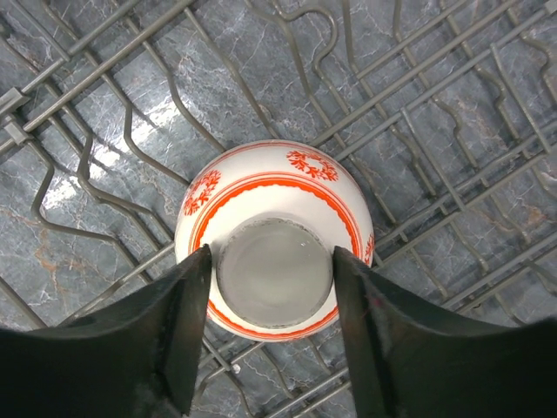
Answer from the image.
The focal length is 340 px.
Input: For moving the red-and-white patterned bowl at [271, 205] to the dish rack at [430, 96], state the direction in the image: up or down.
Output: up
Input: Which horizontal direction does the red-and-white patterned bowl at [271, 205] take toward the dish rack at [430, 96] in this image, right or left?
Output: right
